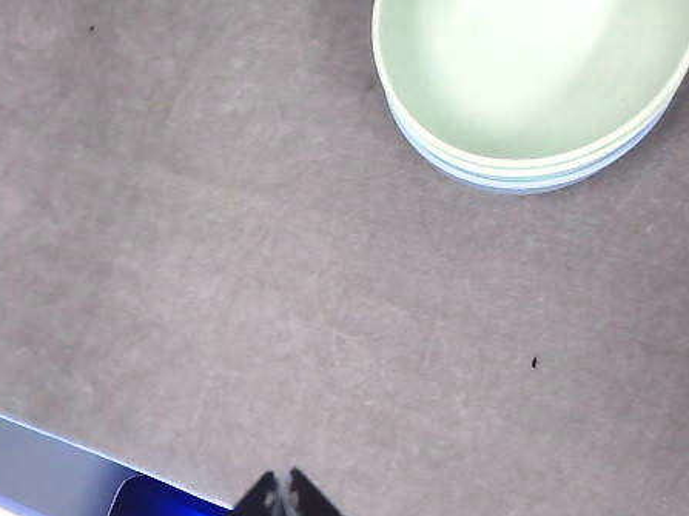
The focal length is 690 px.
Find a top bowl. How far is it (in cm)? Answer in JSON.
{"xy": [509, 79], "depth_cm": 37.5}
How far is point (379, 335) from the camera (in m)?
0.38
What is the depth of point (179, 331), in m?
0.41
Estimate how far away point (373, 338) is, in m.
0.38
